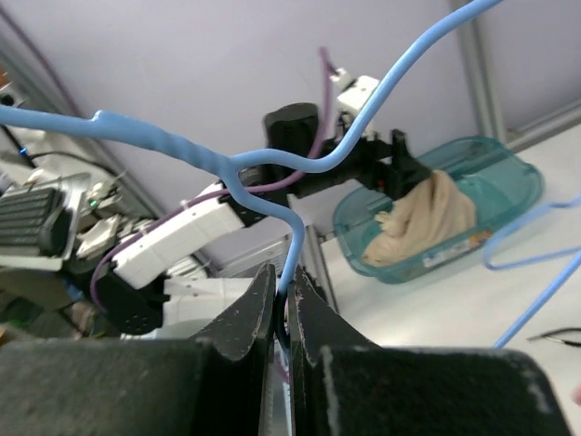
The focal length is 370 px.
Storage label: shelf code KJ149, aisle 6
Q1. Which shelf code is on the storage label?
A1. KJ149

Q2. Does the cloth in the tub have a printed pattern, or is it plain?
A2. Plain beige, no obvious print

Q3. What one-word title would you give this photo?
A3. Robotics

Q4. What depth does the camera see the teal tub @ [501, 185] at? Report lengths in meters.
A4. 0.724m

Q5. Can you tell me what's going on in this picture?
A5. A black gripper holds a light-blue cord-like item over a white table, with a white-and-black robot arm reaching toward a beige cloth in a teal tub in the background.

